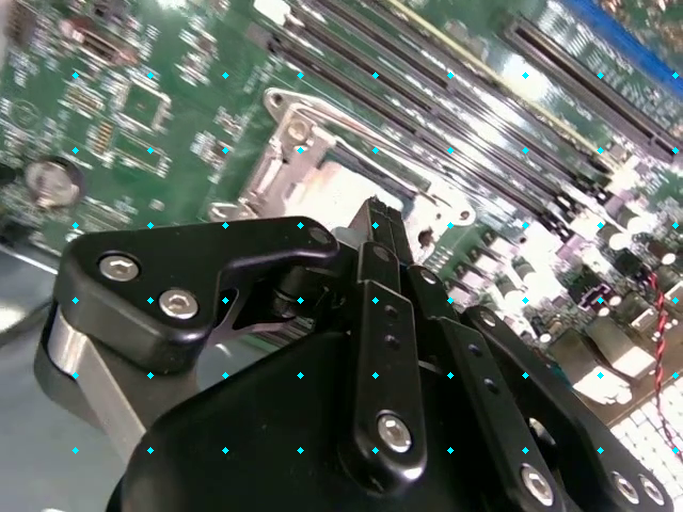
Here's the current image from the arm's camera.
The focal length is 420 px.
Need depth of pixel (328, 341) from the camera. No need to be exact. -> about 9 centimetres
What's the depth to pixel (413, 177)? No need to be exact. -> about 18 centimetres
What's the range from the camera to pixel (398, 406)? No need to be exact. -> about 7 centimetres
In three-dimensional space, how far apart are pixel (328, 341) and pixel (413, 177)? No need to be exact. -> about 11 centimetres
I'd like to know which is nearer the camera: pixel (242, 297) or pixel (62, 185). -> pixel (242, 297)
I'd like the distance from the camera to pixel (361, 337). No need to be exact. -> about 8 centimetres
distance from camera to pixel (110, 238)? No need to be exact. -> about 8 centimetres
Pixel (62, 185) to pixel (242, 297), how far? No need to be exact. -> about 13 centimetres
